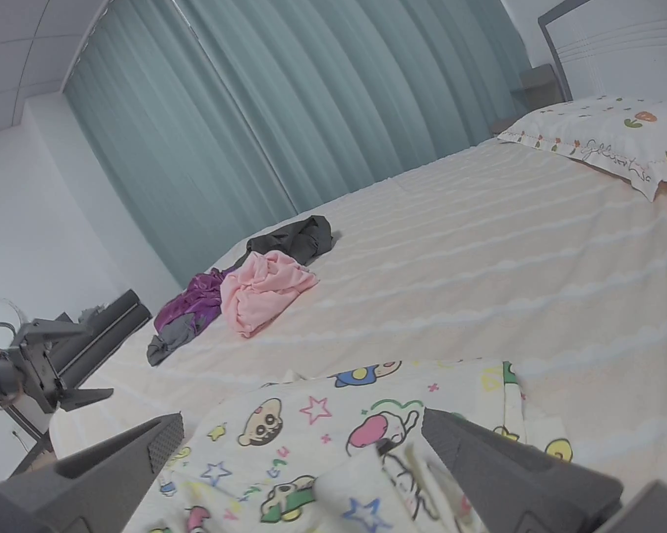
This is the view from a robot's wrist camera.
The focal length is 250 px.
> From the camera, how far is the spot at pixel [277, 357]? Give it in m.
0.34 metres.
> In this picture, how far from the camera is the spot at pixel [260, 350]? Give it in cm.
37 centimetres.
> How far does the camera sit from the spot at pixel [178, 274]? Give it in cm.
233 centimetres.
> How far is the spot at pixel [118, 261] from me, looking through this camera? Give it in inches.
75 inches.
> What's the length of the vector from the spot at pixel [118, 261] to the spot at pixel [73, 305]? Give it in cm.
61 centimetres.
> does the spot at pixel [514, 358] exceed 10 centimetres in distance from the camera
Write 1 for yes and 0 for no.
1
